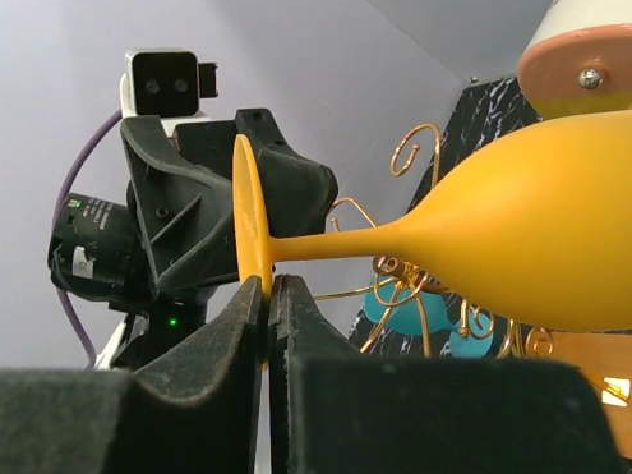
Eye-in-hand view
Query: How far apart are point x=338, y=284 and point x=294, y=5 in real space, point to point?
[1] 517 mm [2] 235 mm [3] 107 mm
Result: 1
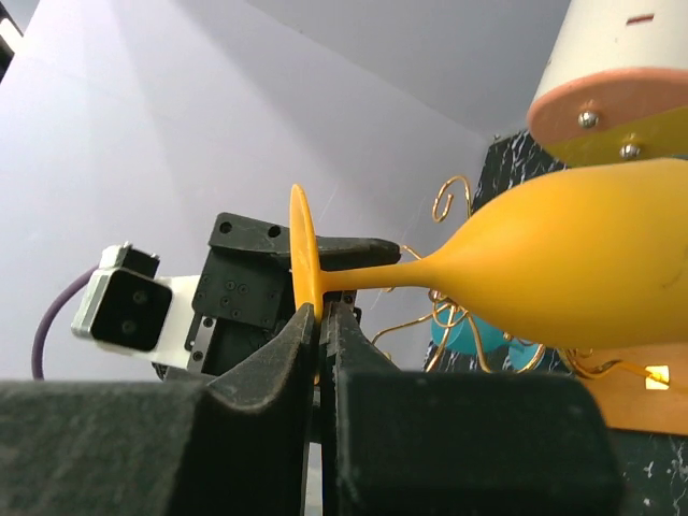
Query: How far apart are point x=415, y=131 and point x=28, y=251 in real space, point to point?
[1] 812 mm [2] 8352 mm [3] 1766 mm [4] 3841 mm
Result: 1
